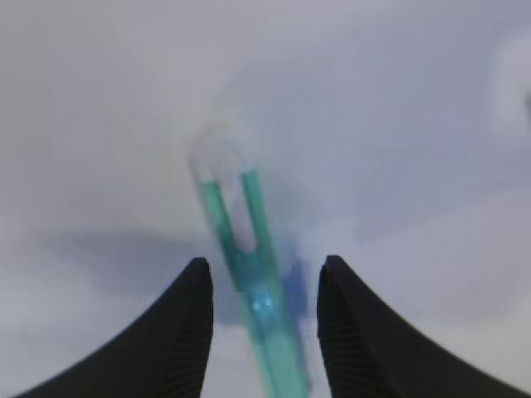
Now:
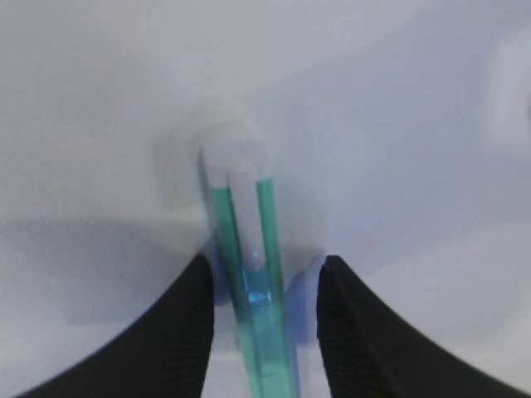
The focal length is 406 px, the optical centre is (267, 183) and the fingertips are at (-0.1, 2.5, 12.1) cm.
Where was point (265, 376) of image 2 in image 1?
[271, 349]
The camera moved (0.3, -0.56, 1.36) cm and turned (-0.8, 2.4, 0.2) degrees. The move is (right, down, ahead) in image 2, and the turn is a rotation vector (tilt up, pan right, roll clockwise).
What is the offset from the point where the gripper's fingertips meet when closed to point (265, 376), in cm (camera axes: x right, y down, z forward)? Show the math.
Same point in image 1: (271, 349)
Lens distortion: small
With the camera's turn undone = (271, 349) rotated by (0.8, -2.4, -0.2) degrees = (255, 343)
Disparity in y = 343 - 376 = -33 px
Pixels from centre = 343 - 183 = 160 px
Depth = (focal length * move down - pixels from centre * move ahead) / disparity = (406 * (-0.56) - 160 * 1.36) / (-33) = (-227.36 - 217.6) / (-33) = -444.96 / (-33) = 13.5 cm
Right of the camera = (x - centre x) * depth / focal length = (265 - 267) * 13.5 / 406 = -0.1 cm
Down from the camera = (y - centre y) * depth / focal length = (376 - 183) * 13.5 / 406 = 6.4 cm
From the fingertips = (right, down, depth) - fingertips = (-0.1, 6.4, 13.5) - (-0.1, 2.5, 12.1) = (0.0, 3.9, 1.4) cm
Between the fingers? no
